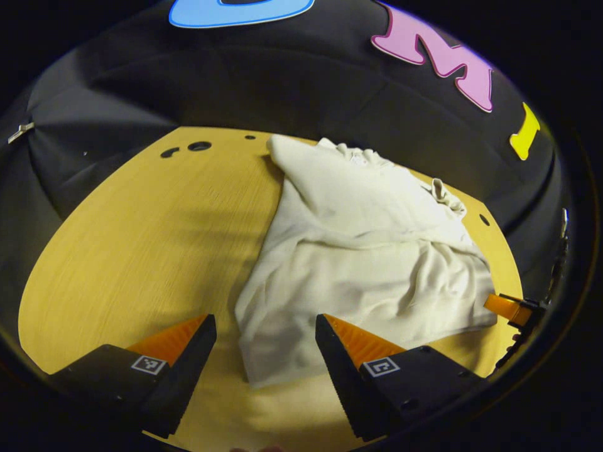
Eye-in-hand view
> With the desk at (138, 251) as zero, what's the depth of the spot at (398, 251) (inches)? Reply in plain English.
Relative to the desk at (138, 251), the spot at (398, 251) is further back by 3.1 inches.
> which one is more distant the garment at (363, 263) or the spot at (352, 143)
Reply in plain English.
From the camera's viewpoint, the farther of the garment at (363, 263) and the spot at (352, 143) is the spot at (352, 143).
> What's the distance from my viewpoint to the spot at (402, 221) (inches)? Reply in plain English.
The z-distance from the camera to the spot at (402, 221) is 12.6 inches.
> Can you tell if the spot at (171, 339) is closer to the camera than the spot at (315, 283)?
Yes
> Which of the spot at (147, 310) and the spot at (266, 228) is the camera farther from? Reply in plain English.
Between the spot at (266, 228) and the spot at (147, 310), the one that lies farther from the camera is the spot at (266, 228).
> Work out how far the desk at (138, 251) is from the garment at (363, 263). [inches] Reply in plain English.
Straight-line distance, the desk at (138, 251) to the garment at (363, 263): 11.1 inches.
